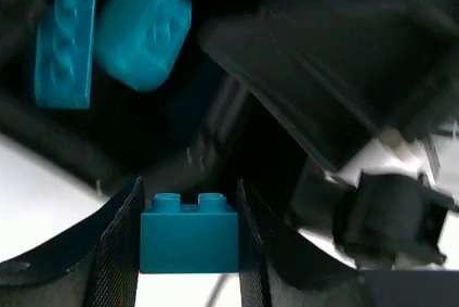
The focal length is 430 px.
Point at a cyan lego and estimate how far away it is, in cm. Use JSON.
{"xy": [185, 238], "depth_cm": 12.5}
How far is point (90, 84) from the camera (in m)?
0.234
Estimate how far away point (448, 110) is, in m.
0.140
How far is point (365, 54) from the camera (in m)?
0.144
